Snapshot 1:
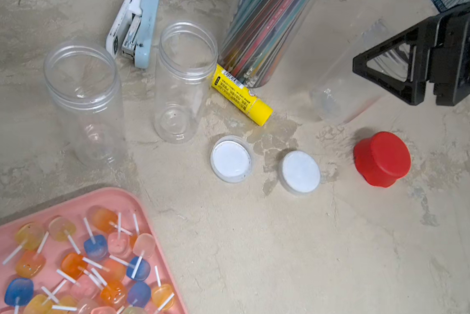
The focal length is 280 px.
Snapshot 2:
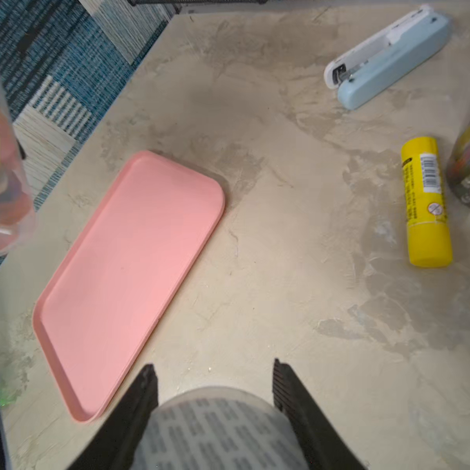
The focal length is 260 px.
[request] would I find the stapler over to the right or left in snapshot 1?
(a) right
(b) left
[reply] b
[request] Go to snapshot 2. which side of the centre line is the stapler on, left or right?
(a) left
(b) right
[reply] b
